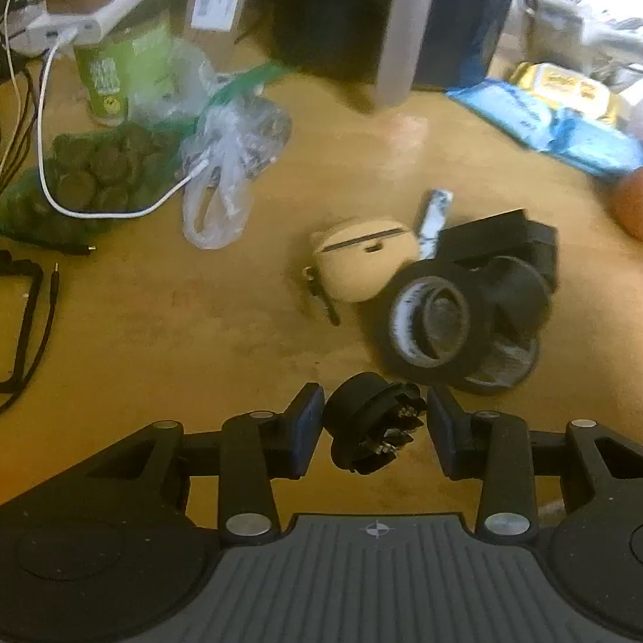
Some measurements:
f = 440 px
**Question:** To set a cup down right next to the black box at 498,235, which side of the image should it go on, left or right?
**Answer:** right

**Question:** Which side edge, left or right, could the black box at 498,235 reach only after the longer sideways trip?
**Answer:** left

